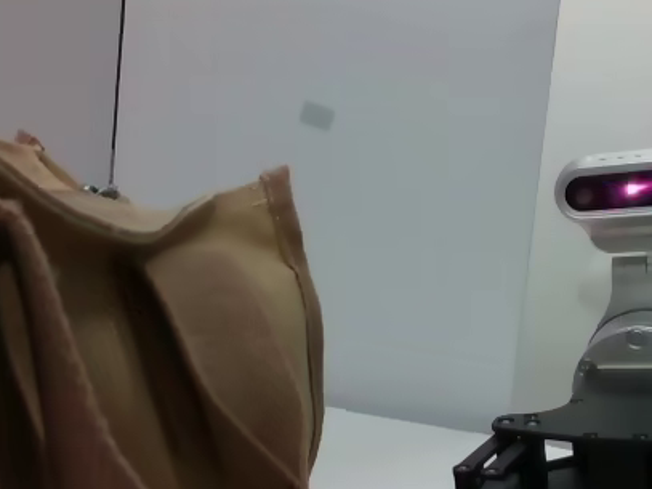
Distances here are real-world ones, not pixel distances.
- how far the point at (473, 294) from the point at (534, 121)
- roughly 168 mm
- What is the depth value of the point at (473, 294)?
- roughly 910 mm
- I need to know: is the point at (534, 121) over 2000 mm from the camera? Return a boolean.
- false
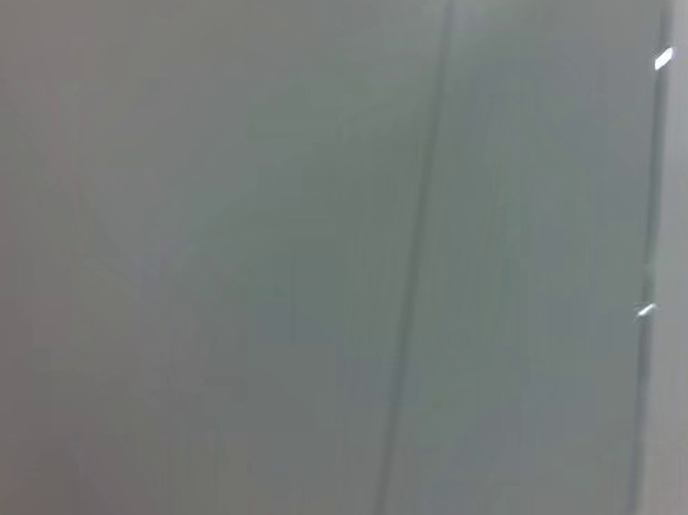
- how far the point at (684, 243) from the point at (676, 361)
- roughly 135 mm
- What is the depth value of the point at (452, 13)?
- roughly 671 mm
- I need to know: is the point at (623, 309) over 2000 mm from the camera? Return a boolean.
- false
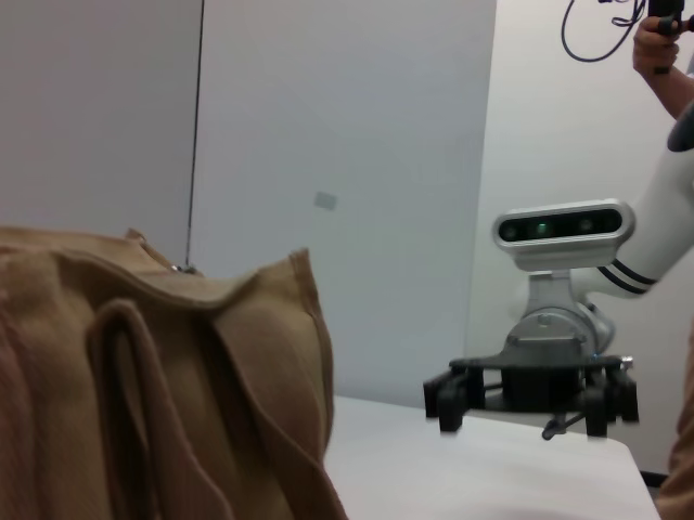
- how far the point at (499, 99) from the point at (527, 83)
- roughly 99 mm
- What is the depth value of the point at (499, 99)?
- roughly 2197 mm
- I need to know: is the point at (580, 106) over 5000 mm from the camera? Return a boolean.
- false
